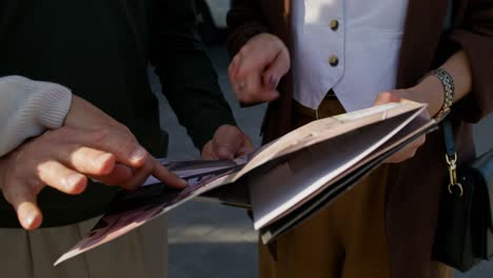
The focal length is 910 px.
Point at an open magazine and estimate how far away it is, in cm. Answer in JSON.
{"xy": [273, 175], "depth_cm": 93.6}
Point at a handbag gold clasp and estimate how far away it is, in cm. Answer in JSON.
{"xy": [453, 175], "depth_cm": 120.8}
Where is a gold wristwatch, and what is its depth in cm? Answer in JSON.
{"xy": [447, 90], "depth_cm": 110.6}
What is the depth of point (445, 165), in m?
1.22
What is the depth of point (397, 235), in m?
1.22
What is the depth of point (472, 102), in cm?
115.6
